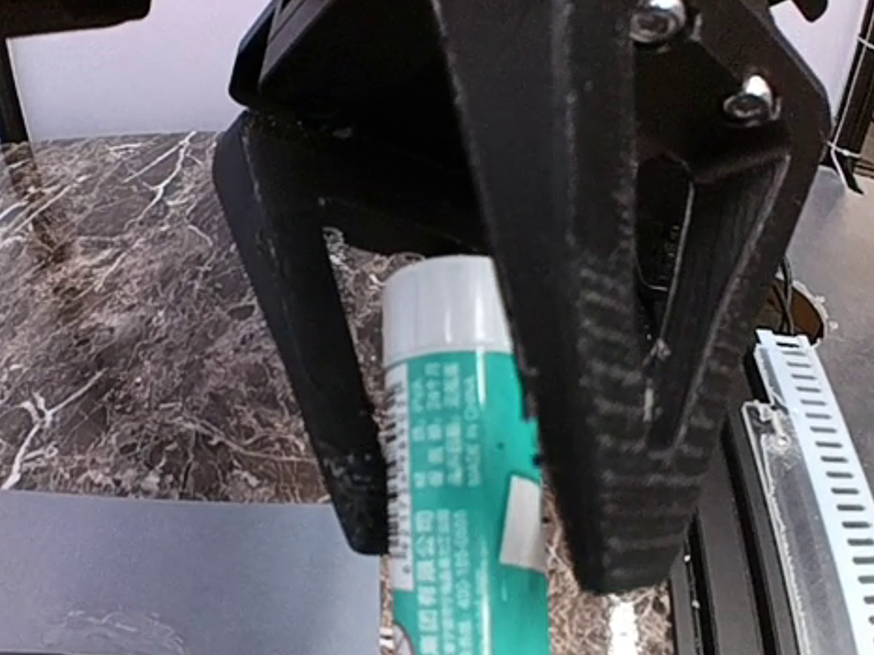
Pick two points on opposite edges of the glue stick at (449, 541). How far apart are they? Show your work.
True size ≈ 2.1 cm
Edge pixels: (391, 545), (543, 537)
Apparent size = √((543 − 391)² + (545 − 537)²) = 152 px
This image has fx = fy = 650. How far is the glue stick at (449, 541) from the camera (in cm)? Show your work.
Depth = focal length × true size / apparent size = 650 × 2.1 / 152 = 9.0 cm
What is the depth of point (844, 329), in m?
0.401
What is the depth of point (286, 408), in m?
0.327
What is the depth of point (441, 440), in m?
0.087
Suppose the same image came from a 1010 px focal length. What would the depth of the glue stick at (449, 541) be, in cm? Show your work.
Depth = focal length × true size / apparent size = 1010 × 2.1 / 152 = 14.0 cm
